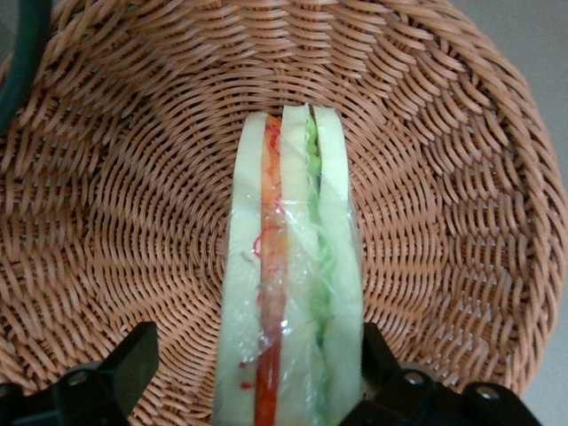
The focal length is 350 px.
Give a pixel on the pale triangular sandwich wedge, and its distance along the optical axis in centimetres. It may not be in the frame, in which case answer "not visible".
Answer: (288, 294), 12 centimeters
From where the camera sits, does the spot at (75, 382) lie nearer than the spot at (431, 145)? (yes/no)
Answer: yes
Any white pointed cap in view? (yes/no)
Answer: no
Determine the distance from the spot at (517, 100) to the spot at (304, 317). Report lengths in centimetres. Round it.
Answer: ~13 centimeters
